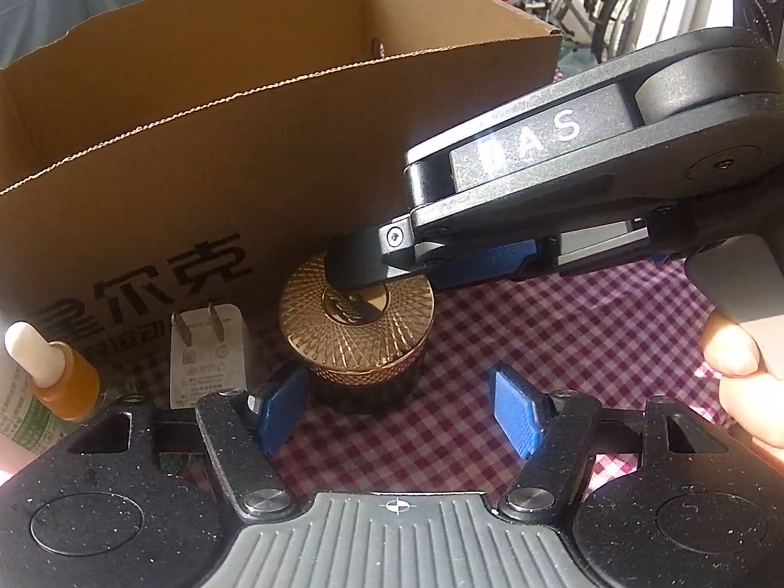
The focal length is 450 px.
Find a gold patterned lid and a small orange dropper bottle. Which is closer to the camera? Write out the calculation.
Gold patterned lid: pixel (356, 337), depth ≈ 14.3 cm
Small orange dropper bottle: pixel (66, 383), depth ≈ 9.3 cm
Compare the depths: 9.3 < 14.3
Closer: small orange dropper bottle
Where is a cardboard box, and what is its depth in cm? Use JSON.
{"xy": [172, 154], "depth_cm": 11.9}
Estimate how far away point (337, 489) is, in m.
0.146
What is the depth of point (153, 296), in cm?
15.5
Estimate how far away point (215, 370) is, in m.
0.129
